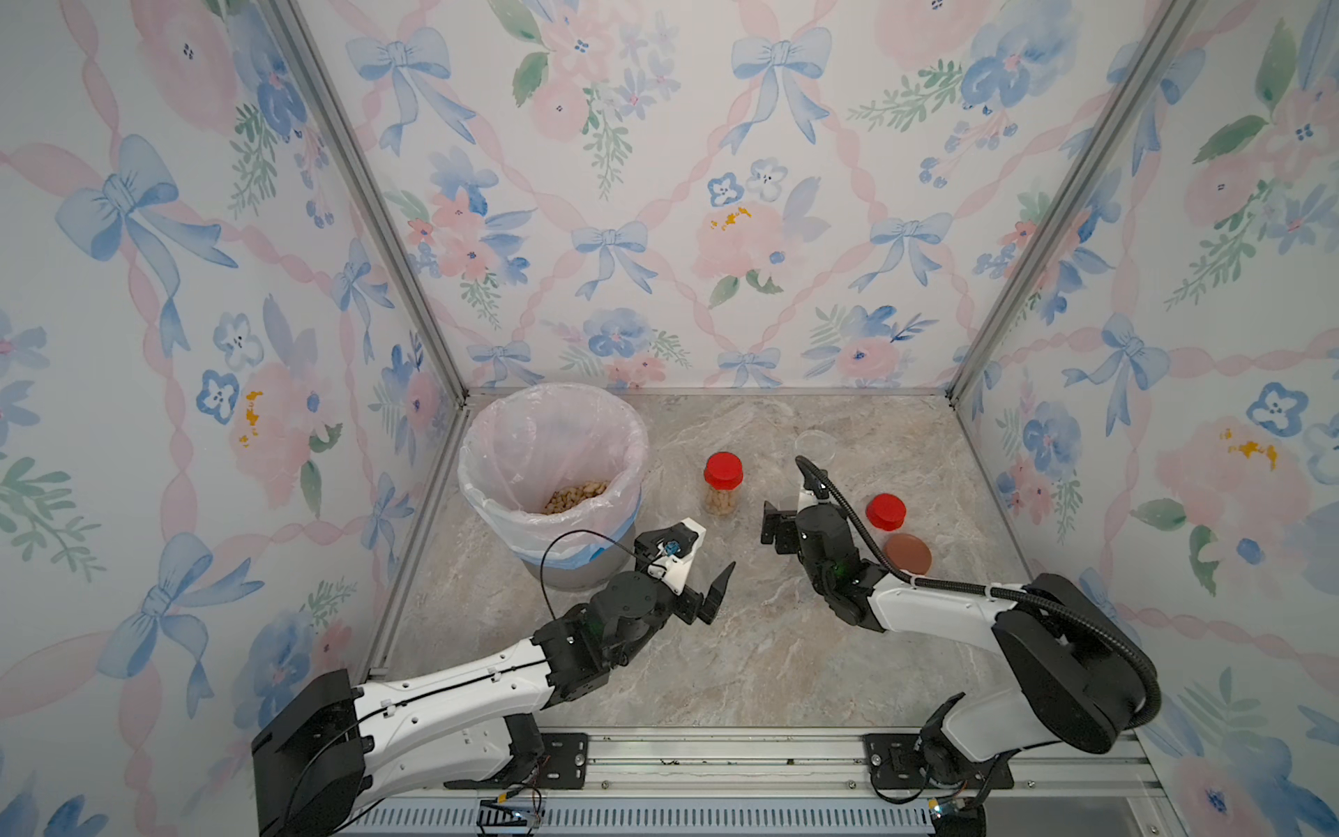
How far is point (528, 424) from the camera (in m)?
0.870
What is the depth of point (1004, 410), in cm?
110.1
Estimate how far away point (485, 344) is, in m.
1.165
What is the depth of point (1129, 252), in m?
0.805
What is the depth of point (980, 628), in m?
0.512
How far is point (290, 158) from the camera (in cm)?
73.4
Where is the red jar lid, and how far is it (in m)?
(886, 511), 1.013 m
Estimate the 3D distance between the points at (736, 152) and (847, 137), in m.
0.180
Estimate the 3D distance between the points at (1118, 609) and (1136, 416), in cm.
30.2
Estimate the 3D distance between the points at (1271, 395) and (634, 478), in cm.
76.3
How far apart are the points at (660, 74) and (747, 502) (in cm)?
73.9
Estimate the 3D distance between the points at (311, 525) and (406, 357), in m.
0.425
